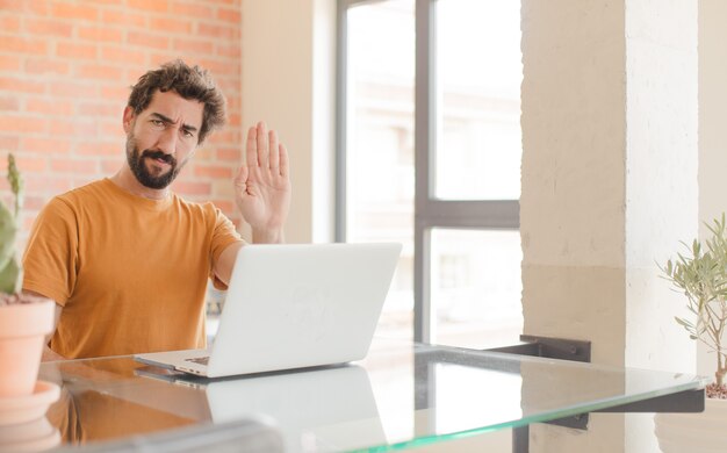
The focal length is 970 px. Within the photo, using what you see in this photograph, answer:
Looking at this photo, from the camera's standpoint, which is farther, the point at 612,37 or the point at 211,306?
the point at 211,306

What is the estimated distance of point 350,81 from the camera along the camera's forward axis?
164 inches

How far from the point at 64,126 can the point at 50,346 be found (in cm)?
142

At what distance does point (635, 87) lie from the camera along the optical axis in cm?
233

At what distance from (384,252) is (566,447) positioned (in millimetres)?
933

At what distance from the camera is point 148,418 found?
1.29 metres

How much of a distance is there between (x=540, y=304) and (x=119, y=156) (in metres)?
2.16

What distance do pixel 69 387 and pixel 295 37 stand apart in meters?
2.84

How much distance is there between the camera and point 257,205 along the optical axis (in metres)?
2.74

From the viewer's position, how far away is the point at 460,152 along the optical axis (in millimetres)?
3814

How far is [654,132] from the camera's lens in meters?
2.38

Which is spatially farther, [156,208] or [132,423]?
[156,208]

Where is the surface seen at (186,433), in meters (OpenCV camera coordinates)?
(-0.14, 0.16, 0.75)

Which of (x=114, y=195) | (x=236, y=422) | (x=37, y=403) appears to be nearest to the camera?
(x=236, y=422)

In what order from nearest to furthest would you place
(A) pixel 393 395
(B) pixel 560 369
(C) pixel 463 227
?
1. (A) pixel 393 395
2. (B) pixel 560 369
3. (C) pixel 463 227

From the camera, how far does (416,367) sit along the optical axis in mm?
1812

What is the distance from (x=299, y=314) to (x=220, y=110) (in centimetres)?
139

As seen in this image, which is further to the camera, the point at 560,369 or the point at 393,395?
the point at 560,369

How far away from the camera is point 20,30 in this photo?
3773 mm

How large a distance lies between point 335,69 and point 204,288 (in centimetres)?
160

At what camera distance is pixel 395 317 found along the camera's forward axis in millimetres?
4160

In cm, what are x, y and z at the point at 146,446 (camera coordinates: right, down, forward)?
(-16, 16, 72)

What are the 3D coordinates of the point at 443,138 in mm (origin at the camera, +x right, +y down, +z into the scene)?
(315, -347, 3830)
